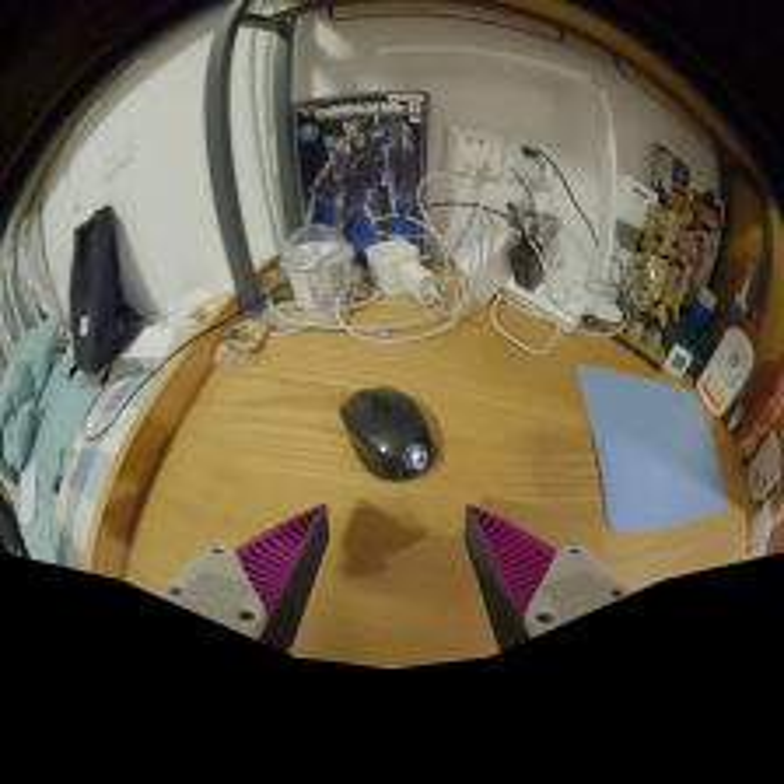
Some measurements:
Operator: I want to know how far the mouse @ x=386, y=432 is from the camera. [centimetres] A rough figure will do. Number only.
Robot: 24
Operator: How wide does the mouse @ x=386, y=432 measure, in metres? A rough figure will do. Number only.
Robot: 0.06
